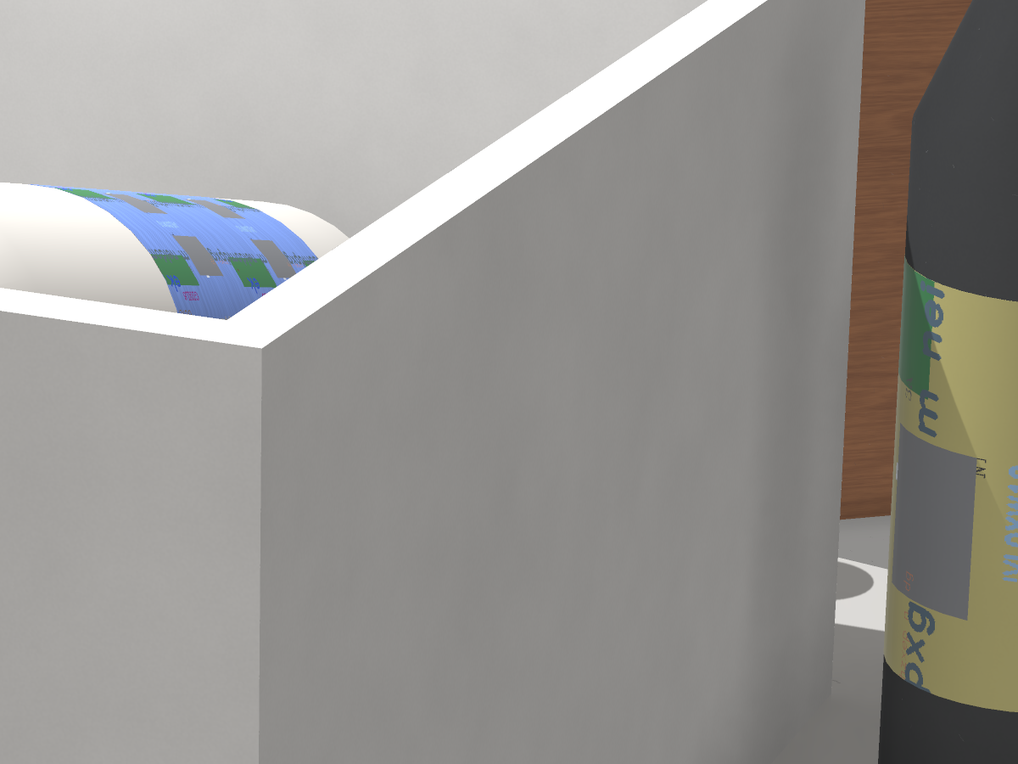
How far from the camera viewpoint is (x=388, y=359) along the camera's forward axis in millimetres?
950

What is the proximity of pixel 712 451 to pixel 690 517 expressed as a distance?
0.020 m

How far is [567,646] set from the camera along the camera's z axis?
1084 mm

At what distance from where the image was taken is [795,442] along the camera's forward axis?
1242 millimetres

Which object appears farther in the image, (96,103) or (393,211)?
(96,103)

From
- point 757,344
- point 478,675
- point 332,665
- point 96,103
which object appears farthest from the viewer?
point 96,103

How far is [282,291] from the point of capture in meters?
0.922

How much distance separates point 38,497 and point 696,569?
29.5 cm

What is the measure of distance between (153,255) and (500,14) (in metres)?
0.176

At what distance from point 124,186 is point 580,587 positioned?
0.964ft

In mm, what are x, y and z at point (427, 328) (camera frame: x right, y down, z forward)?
(-17, -11, 969)

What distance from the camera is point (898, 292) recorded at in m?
4.156

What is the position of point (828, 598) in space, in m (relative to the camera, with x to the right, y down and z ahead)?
(0.089, 0.060, 1.295)

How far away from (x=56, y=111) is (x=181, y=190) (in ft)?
0.143

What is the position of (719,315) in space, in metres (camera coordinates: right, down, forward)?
(0.053, -0.017, 1.162)

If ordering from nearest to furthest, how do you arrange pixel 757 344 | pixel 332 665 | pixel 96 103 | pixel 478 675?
pixel 332 665, pixel 478 675, pixel 757 344, pixel 96 103

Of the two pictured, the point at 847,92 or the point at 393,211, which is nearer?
the point at 393,211

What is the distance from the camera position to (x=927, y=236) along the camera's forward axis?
1178 millimetres

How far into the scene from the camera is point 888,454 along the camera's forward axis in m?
4.204

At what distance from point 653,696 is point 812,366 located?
0.437 ft

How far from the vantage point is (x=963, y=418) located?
1180 mm

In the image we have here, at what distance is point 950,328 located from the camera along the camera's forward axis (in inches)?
46.31

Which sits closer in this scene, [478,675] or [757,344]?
[478,675]
